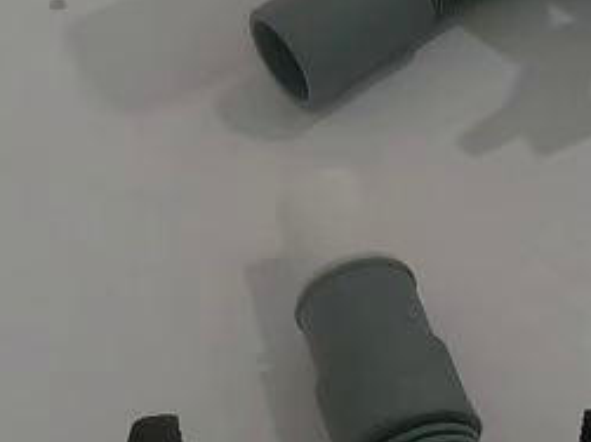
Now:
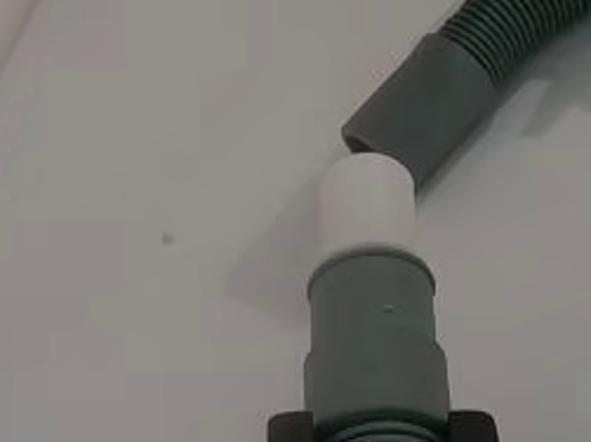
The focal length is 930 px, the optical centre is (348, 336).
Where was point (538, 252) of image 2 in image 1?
[485, 175]
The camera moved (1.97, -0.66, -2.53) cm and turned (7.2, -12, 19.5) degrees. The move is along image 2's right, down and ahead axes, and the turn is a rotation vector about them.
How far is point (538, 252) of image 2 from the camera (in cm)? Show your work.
Same point in image 1: (485, 175)
Lens distortion: small
Corrected for the turn = (485, 175) rotated by (-7.2, 12, -19.5) degrees = (640, 216)
Parallax in x = 640 - 538 = 102 px
Pixels from centre = 640 - 348 = 292 px
Depth = (focal length * move right - pixels from centre * move ahead) / parallax = (930 * 1.97 - 292 * (-2.53)) / 102 = (1832.1 - (-738.76)) / 102 = 2570.86 / 102 = 25.2 cm
